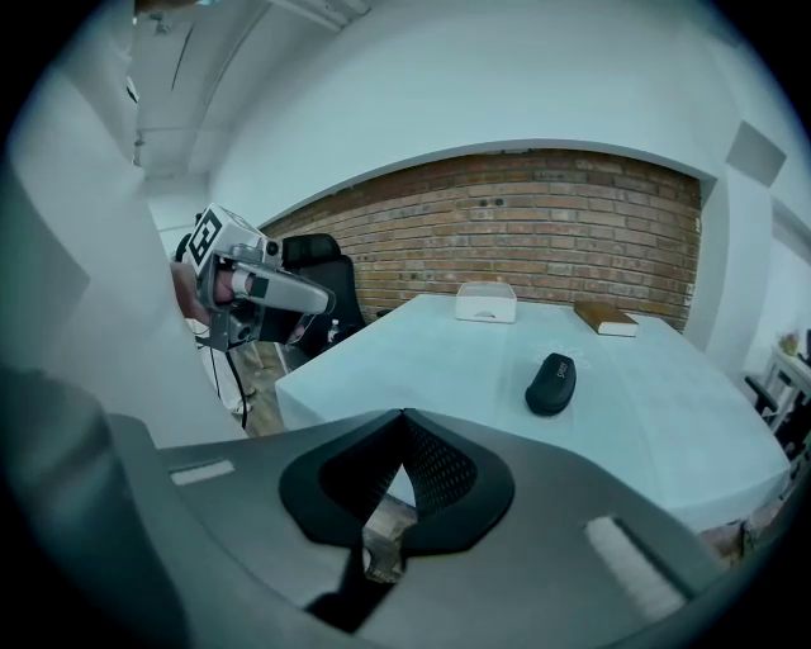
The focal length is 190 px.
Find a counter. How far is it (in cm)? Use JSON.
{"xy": [418, 369], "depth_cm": 41.9}
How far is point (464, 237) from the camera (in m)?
0.869
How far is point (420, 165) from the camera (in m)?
0.832
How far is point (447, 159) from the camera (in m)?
0.758
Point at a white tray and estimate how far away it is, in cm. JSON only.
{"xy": [488, 302], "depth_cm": 59.7}
